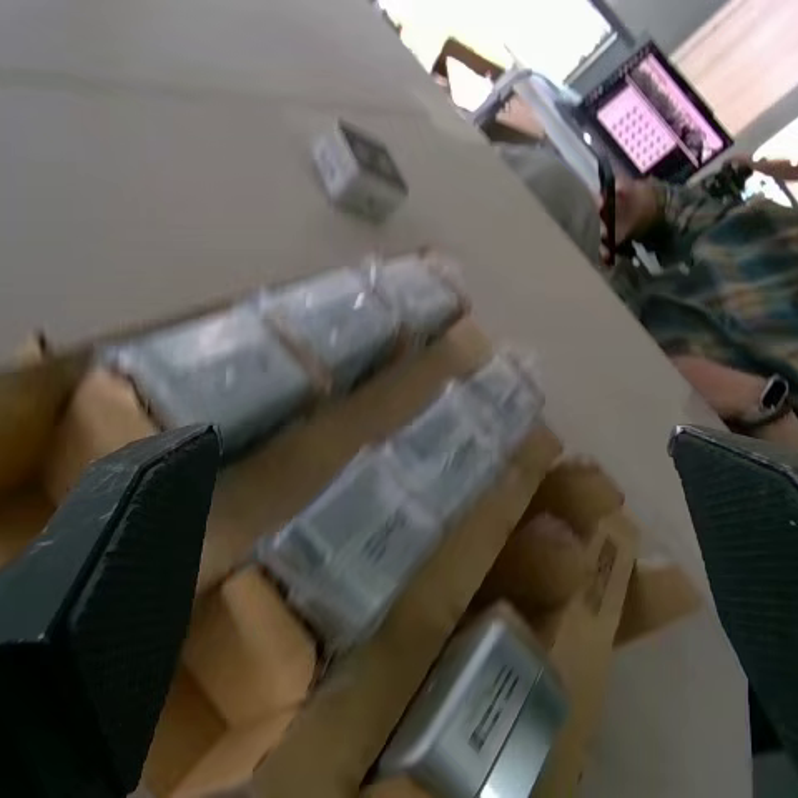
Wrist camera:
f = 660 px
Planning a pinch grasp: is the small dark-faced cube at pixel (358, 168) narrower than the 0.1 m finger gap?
Yes
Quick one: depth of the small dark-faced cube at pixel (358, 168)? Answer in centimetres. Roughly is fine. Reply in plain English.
The estimated depth of the small dark-faced cube at pixel (358, 168) from the camera is 34 cm.
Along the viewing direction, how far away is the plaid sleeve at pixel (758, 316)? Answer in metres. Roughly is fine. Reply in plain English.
Looking through the camera, the plaid sleeve at pixel (758, 316) is about 0.89 m away.
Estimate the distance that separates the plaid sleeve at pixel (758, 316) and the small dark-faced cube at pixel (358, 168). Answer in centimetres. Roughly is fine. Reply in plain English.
Measured point to point, the plaid sleeve at pixel (758, 316) and the small dark-faced cube at pixel (358, 168) are 76 cm apart.
